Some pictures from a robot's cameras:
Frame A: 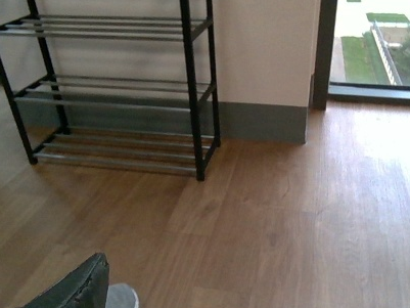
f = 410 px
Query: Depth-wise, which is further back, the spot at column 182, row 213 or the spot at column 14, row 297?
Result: the spot at column 182, row 213
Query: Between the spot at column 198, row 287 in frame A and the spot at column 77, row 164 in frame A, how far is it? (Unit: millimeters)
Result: 580 mm
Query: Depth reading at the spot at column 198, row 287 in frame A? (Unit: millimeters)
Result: 741 mm
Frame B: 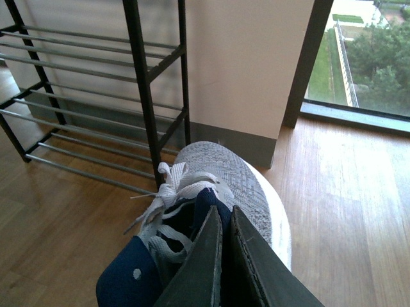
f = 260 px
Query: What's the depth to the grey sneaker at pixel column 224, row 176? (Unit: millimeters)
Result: 155 mm
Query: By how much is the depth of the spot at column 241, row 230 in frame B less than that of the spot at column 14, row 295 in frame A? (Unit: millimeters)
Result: 684 mm
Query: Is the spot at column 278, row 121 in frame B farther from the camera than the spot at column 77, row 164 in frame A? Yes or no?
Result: no
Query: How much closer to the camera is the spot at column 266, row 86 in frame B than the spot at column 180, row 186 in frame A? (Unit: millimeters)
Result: 384 mm
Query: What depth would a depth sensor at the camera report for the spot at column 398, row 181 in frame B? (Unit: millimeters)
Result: 805 mm
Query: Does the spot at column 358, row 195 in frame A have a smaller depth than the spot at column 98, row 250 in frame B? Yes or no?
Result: no
